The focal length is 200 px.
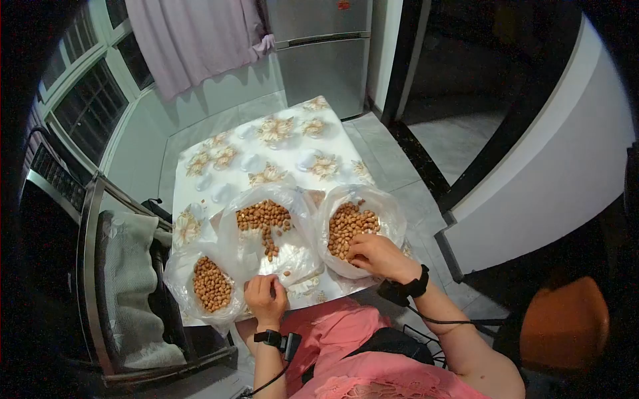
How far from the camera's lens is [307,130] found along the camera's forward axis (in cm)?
62.0

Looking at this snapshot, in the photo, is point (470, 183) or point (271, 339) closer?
point (271, 339)

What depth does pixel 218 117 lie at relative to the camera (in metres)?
1.402

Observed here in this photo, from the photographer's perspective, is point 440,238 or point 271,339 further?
point 440,238

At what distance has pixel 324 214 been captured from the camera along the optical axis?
39.3 cm

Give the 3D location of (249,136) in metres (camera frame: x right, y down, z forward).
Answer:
(-0.271, -0.195, 0.620)

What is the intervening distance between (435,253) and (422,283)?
74.4cm

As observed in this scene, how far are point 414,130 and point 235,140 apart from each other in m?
1.228

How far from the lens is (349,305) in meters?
0.492

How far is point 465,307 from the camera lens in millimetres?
738

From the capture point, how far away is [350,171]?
1.785ft

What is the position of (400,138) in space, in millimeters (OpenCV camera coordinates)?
(483, -394, 1315)

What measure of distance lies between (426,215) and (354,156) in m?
0.691

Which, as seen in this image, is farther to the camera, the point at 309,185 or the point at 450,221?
the point at 450,221

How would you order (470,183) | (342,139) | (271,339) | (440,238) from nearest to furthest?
1. (271,339)
2. (342,139)
3. (470,183)
4. (440,238)

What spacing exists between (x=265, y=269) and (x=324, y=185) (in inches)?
10.03

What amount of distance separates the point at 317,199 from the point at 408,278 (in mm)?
279

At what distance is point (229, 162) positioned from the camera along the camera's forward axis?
574 millimetres

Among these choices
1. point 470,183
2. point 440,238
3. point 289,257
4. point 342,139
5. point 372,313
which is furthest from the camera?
point 440,238

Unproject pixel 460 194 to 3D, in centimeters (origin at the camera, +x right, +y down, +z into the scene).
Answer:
(66.7, -0.7, 90.2)

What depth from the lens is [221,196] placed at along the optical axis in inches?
20.25

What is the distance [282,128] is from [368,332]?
0.662 metres

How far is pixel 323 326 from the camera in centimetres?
46.4
